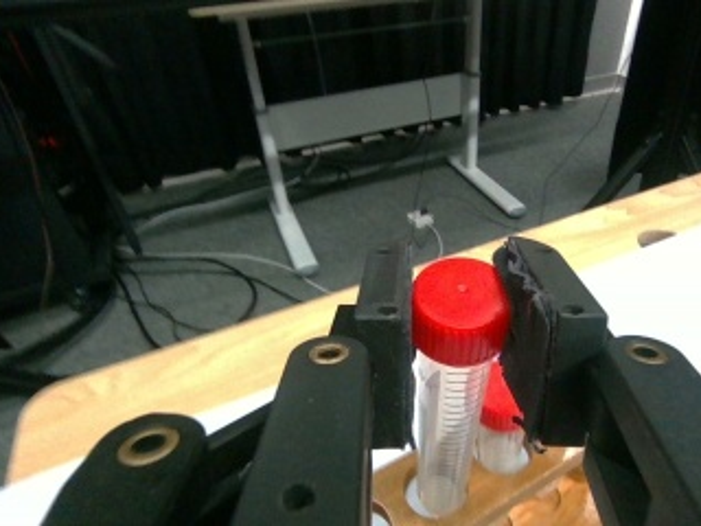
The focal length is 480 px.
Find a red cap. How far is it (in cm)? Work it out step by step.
Position in the image: (461, 316)
Edge pixels: (461, 259), (461, 364)
Apparent size = 364 - 259 = 105 px
Physical size ≈ 1.9 cm
Depth = focal length * physical size / apparent size = 480 * 1.9 / 105 = 8.7 cm
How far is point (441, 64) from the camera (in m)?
1.927
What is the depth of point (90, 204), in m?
1.329
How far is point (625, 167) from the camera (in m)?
1.473
